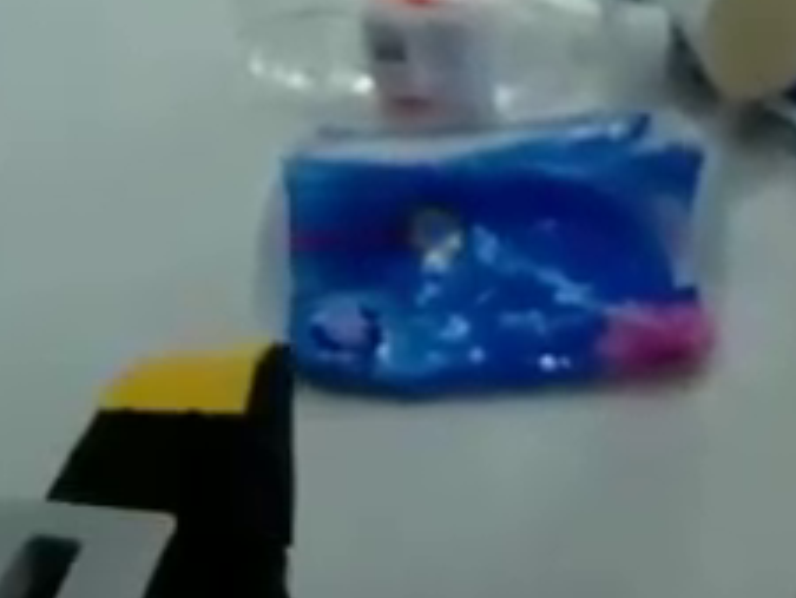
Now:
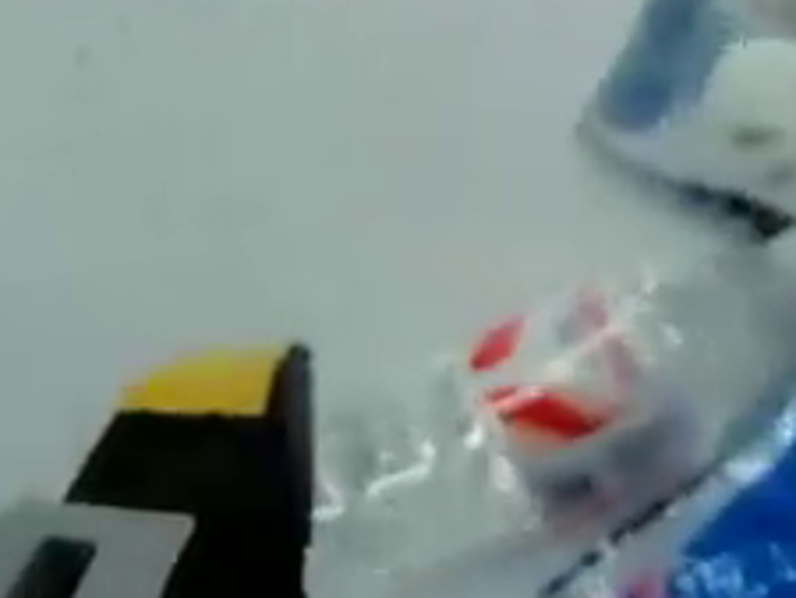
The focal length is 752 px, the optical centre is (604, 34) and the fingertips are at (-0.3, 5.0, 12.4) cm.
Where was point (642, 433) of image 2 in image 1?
[453, 27]
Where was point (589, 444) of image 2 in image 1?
[415, 13]
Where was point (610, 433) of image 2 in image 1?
[432, 14]
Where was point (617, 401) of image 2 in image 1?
out of view
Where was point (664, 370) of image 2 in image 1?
[497, 9]
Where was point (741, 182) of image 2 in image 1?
out of view
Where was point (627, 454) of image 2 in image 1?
[440, 41]
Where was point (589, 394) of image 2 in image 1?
out of view
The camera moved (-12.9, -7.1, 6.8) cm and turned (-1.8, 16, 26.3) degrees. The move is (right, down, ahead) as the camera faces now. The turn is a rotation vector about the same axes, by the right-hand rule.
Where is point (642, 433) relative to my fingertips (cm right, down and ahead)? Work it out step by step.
Match in image 1: (453, 27)
Lens distortion: significant, but it mostly cancels in the depth
Without the rotation = (453, 27) rotated by (1.8, -16, -26.3) degrees = (232, 127)
Parallax in x = 232 - 642 = -410 px
Pixels from centre = 232 - 604 = -372 px
Depth = (focal length × move right - pixels from centre × move ahead) / parallax = (752 × (-12.9) - (-372) × 6.8) / (-410) = (-9700.8 - (-2529.6)) / (-410) = -7171.2 / (-410) = 17.5 cm
Right of the camera ≈ 1.0 cm
Down from the camera ≈ 10.3 cm
From the fingertips = (right, down, depth) - fingertips = (1.0, 10.3, 17.5) - (-0.3, 5.0, 12.4) = (1.3, 5.3, 5.1) cm
Between the fingers? no
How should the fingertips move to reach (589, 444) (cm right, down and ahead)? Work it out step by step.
Match in image 1: (415, 13)
Lens distortion: significant, but it mostly cancels in the depth
Without the rotation = (415, 13) rotated by (1.8, -16, -26.3) degrees = (182, 134)
Parallax in x = 182 - 589 = -407 px
Pixels from centre = 182 - 604 = -422 px
Depth = (focal length × move right - pixels from centre × move ahead) / parallax = (752 × (-12.9) - (-422) × 6.8) / (-407) = (-9700.8 - (-2869.6)) / (-407) = -6831.2 / (-407) = 16.8 cm
Right of the camera ≈ -0.4 cm
Down from the camera ≈ 10.2 cm
From the fingertips = (right, down, depth) - fingertips = (-0.4, 10.2, 16.8) - (-0.3, 5.0, 12.4) = (-0.1, 5.2, 4.4) cm
Between the fingers? no
